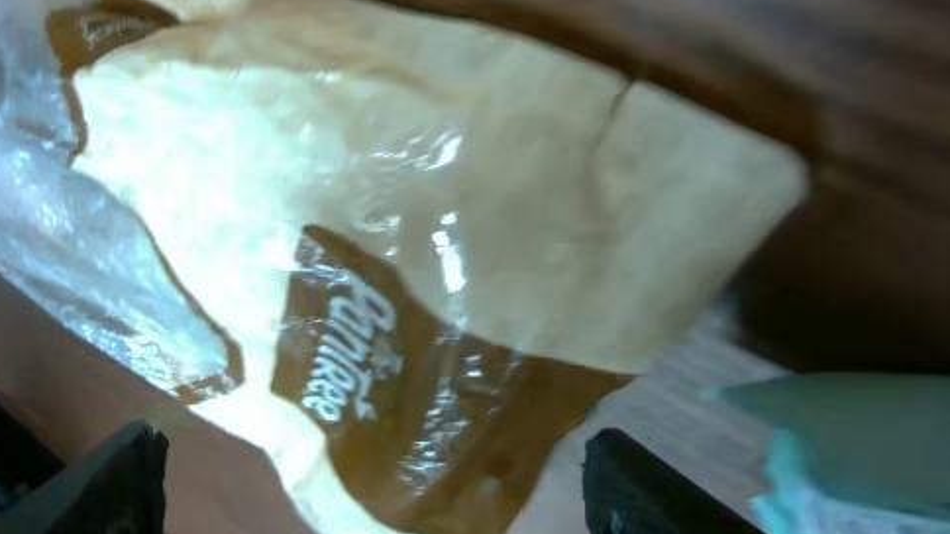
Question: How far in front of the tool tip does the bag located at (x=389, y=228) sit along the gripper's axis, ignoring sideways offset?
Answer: 0.6 inches.

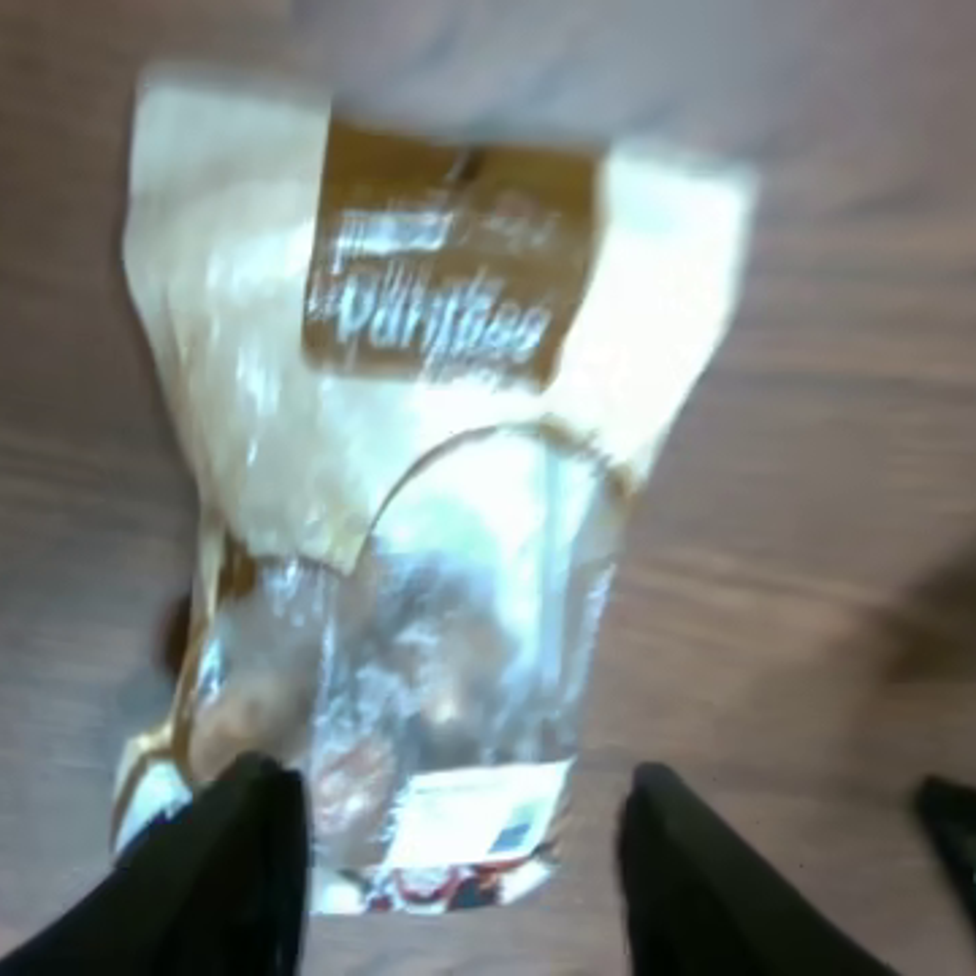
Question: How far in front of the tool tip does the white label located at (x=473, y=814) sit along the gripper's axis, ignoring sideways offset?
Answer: 4.3 inches.

